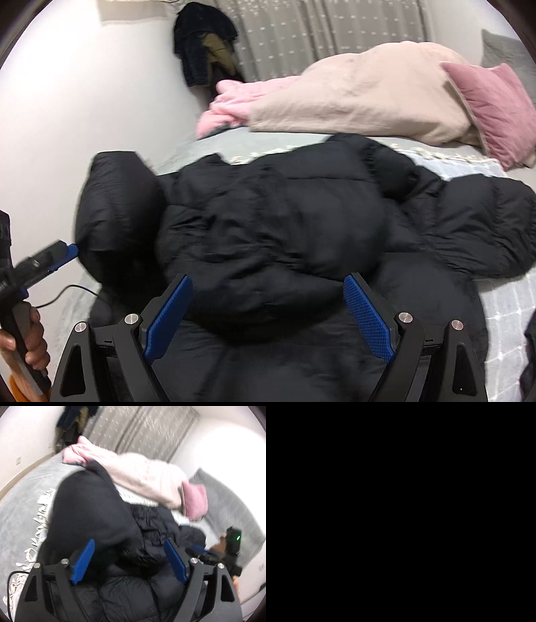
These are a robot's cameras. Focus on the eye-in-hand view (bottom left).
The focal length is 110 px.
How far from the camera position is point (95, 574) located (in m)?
0.209

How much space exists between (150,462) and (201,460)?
156.3 centimetres

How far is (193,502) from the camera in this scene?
3.052ft

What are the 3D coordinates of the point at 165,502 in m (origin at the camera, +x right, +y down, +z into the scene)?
(0.278, -0.097, 0.886)

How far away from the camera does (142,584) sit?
242mm

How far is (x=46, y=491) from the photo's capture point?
1.170ft

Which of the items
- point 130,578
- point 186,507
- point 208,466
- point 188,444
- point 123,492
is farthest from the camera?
point 188,444

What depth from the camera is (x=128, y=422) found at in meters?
1.553

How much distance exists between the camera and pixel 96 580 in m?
0.206

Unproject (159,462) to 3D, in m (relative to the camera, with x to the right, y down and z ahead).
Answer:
(0.283, -0.540, 1.008)

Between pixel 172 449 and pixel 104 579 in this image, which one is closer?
pixel 104 579

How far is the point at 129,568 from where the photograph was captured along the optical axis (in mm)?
268

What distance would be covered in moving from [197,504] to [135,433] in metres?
1.850

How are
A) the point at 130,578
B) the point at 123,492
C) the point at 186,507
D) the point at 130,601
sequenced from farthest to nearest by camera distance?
the point at 186,507 > the point at 123,492 > the point at 130,578 > the point at 130,601

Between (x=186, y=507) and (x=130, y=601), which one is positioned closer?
(x=130, y=601)

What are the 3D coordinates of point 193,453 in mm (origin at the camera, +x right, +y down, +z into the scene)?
(1390, -1367, 1877)

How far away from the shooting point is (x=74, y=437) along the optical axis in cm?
139.1

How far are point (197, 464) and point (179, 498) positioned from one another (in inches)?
60.45

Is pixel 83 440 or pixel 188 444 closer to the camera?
pixel 83 440

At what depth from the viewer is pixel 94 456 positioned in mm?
749

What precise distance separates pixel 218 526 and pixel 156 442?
2082 mm

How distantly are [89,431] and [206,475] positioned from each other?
7.758 feet

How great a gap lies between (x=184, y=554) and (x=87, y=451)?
969 millimetres
